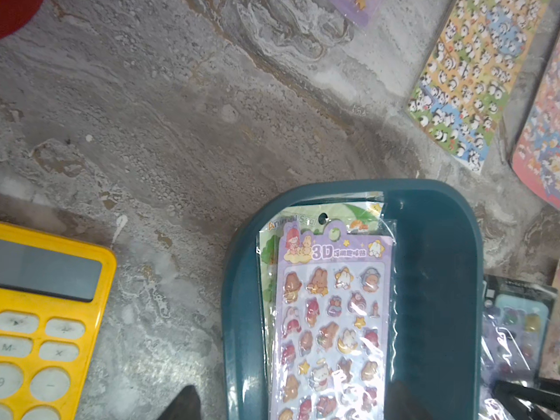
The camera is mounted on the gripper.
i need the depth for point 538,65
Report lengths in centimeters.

28.7 centimeters

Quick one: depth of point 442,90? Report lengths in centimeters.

24.4 centimeters

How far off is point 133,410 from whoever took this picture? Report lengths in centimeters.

17.2 centimeters

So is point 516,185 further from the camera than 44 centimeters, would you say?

No

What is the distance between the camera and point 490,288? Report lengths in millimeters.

270 millimeters

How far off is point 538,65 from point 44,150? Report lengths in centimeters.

41.0 centimeters

